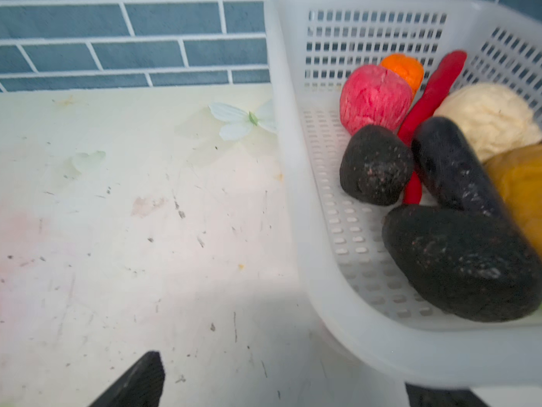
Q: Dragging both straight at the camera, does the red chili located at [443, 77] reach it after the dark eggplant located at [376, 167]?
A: Yes
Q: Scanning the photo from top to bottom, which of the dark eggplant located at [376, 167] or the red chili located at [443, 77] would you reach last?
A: The dark eggplant
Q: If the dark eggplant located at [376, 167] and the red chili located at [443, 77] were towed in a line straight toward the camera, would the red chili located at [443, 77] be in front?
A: No
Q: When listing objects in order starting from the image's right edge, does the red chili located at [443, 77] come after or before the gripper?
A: Before
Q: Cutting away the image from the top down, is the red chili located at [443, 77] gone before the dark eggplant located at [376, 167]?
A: Yes
